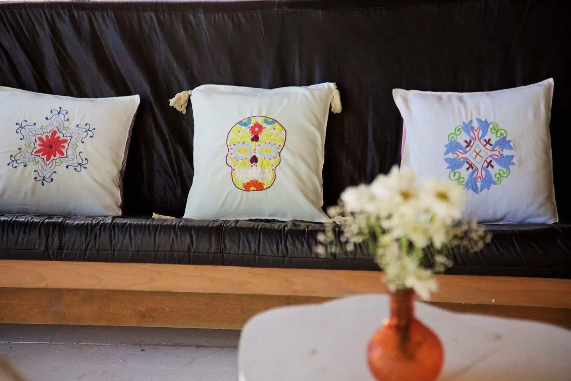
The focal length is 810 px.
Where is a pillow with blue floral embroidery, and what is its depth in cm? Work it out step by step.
Pixel: (485, 148)
Edge pixels: (393, 94), (554, 190)
Apparent size = sqrt((554 - 393)^2 + (190 - 94)^2) = 187 px
Physical size ≈ 52.2 cm
Distance = focal length * physical size / apparent size = 810 * 52.2 / 187 = 226.1 cm
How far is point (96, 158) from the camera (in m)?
2.343
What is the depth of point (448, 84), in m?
2.436
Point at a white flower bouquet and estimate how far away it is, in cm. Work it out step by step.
Pixel: (403, 228)
Edge pixels: (329, 216), (488, 238)
Apparent size = sqrt((488 - 329)^2 + (238 - 216)^2) = 161 px
Physical size ≈ 27.9 cm
Distance = focal length * physical size / apparent size = 810 * 27.9 / 161 = 140.4 cm
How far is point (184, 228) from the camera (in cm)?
206.3
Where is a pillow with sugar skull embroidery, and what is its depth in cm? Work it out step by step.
Pixel: (258, 151)
Edge pixels: (189, 192), (340, 107)
Apparent size = sqrt((340 - 189)^2 + (192 - 107)^2) = 173 px
Physical size ≈ 49.9 cm
Distance = focal length * physical size / apparent size = 810 * 49.9 / 173 = 233.6 cm
